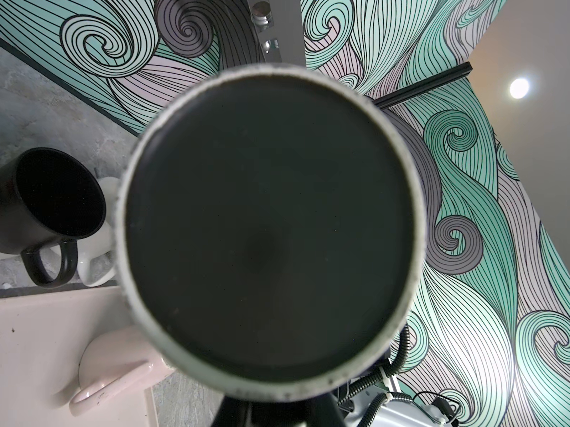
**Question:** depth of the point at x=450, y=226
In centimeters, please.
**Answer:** The point at x=450, y=226 sits about 73.3 centimeters away.

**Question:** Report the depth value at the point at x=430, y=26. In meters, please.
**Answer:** About 0.620 meters from the camera.

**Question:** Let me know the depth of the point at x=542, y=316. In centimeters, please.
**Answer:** 66.1 centimeters from the camera.

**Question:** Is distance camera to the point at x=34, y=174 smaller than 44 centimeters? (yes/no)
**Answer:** Yes.

